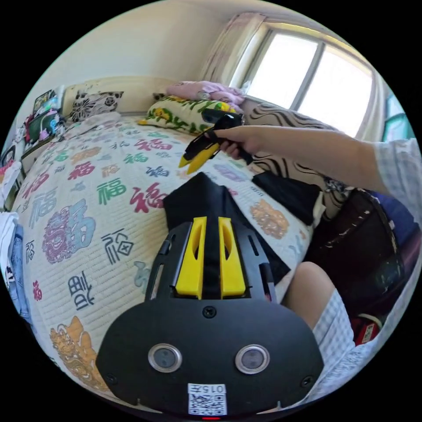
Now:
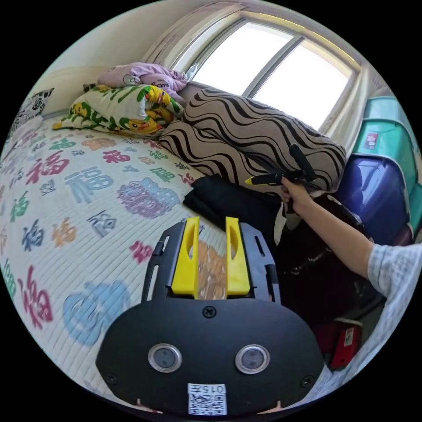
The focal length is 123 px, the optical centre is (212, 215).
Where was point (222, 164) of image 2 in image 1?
[277, 162]
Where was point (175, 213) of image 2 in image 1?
[247, 183]
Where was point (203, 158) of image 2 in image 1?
[263, 157]
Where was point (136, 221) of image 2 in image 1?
[227, 180]
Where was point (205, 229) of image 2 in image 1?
[265, 195]
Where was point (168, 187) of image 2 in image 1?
[241, 171]
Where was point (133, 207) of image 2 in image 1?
[225, 175]
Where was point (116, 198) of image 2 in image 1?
[214, 169]
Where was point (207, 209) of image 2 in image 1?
[267, 186]
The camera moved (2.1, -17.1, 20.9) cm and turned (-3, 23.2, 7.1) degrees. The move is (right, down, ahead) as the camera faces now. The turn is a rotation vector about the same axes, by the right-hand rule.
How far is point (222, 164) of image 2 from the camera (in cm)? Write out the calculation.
Match in image 1: (277, 162)
Lens distortion: too large to triangulate
Estimated depth ≈ 58.4 cm
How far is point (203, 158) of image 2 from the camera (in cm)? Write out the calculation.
Match in image 1: (263, 157)
Lens distortion: too large to triangulate
Estimated depth ≈ 59.9 cm
